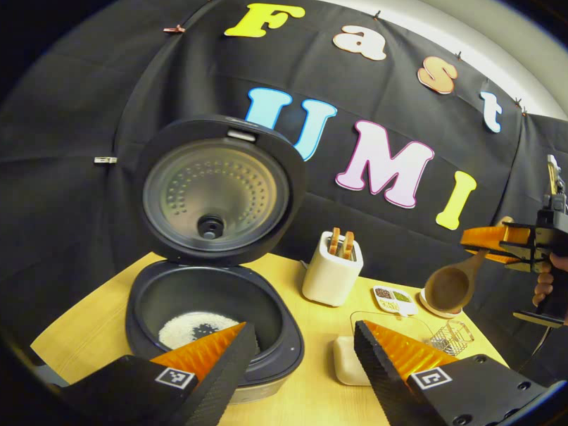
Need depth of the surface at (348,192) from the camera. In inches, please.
31.4
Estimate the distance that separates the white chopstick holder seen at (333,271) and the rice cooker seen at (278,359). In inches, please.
13.4
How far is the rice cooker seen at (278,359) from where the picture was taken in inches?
8.0
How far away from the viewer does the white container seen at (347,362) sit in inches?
12.0
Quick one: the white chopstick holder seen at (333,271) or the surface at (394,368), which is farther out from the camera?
white chopstick holder seen at (333,271)
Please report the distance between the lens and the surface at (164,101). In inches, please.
28.1
